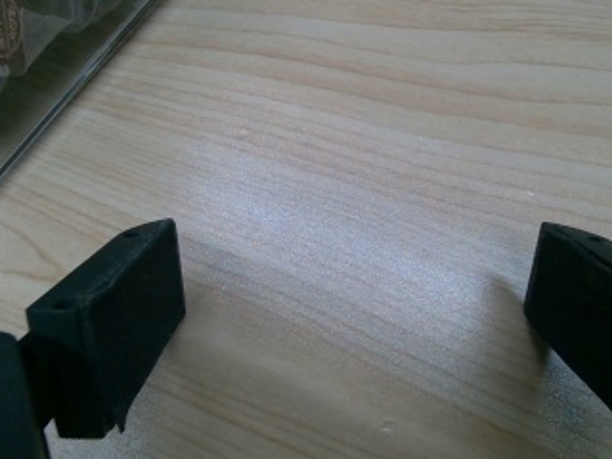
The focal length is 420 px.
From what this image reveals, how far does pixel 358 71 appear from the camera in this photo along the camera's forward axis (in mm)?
132

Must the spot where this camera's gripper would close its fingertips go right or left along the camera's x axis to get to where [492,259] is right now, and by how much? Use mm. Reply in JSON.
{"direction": "right", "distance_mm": 35}

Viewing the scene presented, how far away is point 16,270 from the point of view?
10.5cm

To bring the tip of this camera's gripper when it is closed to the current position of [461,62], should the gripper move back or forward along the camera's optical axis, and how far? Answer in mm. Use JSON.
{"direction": "forward", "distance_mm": 21}

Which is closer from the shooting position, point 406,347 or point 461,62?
point 406,347

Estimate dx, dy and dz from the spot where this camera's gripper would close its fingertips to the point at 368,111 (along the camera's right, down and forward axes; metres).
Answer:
(0.006, -0.042, 0.013)

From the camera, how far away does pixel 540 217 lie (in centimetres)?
10.8

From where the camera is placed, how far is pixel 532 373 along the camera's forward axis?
0.091 meters

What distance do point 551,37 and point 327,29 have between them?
0.076m

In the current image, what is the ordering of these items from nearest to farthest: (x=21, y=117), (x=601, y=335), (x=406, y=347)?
(x=601, y=335), (x=406, y=347), (x=21, y=117)

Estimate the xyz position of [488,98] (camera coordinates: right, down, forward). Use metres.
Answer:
(0.057, -0.041, 0.126)

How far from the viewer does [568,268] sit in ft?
0.253

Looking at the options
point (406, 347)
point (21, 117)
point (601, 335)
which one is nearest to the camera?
point (601, 335)

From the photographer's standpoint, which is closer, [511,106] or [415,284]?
[415,284]

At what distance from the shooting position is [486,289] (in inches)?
3.92

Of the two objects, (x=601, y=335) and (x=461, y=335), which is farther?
(x=461, y=335)

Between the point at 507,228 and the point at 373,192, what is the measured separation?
0.036 metres

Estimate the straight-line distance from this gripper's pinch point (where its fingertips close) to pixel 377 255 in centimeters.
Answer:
1.0

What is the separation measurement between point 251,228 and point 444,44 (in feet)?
0.298

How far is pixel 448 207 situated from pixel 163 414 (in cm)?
8.4

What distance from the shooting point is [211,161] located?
118mm

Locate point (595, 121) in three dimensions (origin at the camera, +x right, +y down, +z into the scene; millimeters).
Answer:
(87, -33, 122)

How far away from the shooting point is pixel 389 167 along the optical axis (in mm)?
116

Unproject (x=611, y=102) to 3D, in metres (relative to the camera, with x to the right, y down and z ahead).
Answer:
(0.095, -0.039, 0.125)

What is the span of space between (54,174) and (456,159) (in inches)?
4.42

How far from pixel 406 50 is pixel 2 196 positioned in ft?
0.418

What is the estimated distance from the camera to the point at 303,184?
0.114 metres
